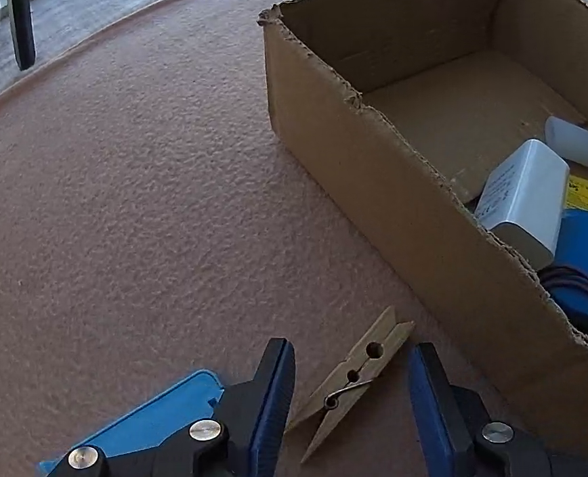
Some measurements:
- In the actual world, the point at <298, 294> is how far from the point at <260, 314>? Answer in a sentence.
- The actual distance between the point at <298, 294> and the point at <260, 314> is close to 1.6 cm.
- Need depth of the point at <260, 314> from the camera. Answer in a sentence.
- The estimated depth of the point at <260, 314> from the camera is 14.8 cm.
- What's the depth to the point at <424, 208>? Answer in a sentence.
- The range from the camera to the point at <424, 208> is 10.8 cm.
- Which of the point at <298, 294> and the point at <531, 359> is at the greater distance from the camera? Answer in a sentence.
- Between the point at <298, 294> and the point at <531, 359>, the greater distance from the camera belongs to the point at <298, 294>.
